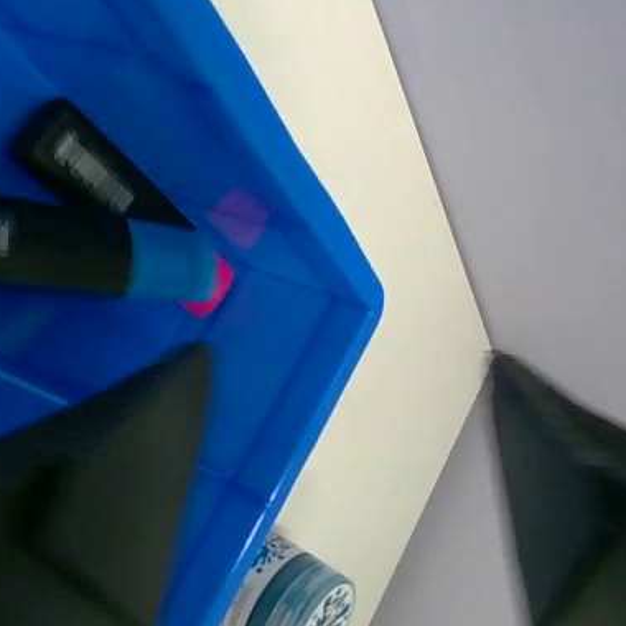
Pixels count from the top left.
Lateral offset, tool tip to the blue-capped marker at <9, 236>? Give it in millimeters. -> Left by 94 mm
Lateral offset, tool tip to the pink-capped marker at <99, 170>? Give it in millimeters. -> Left by 82 mm
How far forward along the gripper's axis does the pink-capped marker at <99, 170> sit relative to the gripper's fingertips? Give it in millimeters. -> About 80 mm
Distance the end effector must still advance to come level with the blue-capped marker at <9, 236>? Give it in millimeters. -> About 41 mm
